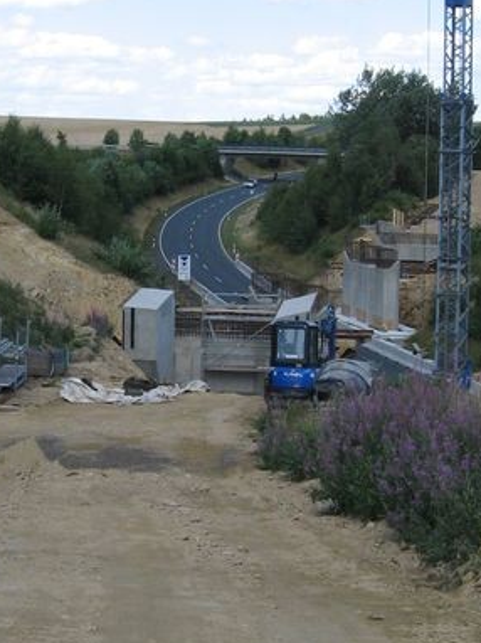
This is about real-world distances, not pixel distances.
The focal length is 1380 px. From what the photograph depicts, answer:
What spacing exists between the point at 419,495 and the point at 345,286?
52.2 meters

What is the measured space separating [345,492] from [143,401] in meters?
16.1

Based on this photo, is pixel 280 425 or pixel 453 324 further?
pixel 453 324

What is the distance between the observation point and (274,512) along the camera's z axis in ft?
49.9

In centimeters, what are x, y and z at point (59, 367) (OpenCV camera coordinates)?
(-433, 111, 3286)

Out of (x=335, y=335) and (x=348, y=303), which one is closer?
(x=335, y=335)

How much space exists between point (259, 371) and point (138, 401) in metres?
9.13

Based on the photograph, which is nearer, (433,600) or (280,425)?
(433,600)

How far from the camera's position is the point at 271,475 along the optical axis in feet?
58.4

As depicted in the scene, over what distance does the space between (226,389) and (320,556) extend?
2586 cm

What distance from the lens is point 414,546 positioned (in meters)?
12.4

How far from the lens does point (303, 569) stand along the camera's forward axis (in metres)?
12.3

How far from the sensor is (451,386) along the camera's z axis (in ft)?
49.6

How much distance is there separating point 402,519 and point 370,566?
26.8 inches

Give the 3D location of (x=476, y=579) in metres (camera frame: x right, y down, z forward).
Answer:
(1.87, 2.06, 11.10)

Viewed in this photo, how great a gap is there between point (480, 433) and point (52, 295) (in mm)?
31880

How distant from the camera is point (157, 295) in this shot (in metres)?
41.4

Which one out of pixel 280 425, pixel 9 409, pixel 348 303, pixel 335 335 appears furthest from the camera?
pixel 348 303

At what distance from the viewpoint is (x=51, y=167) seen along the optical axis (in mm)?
57225

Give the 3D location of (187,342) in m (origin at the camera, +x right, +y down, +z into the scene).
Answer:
(-1.55, 0.62, 40.23)

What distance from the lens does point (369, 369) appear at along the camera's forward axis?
29.9 m

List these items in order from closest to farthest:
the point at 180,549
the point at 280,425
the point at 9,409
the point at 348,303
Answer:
the point at 180,549
the point at 280,425
the point at 9,409
the point at 348,303

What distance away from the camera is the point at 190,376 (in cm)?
3987
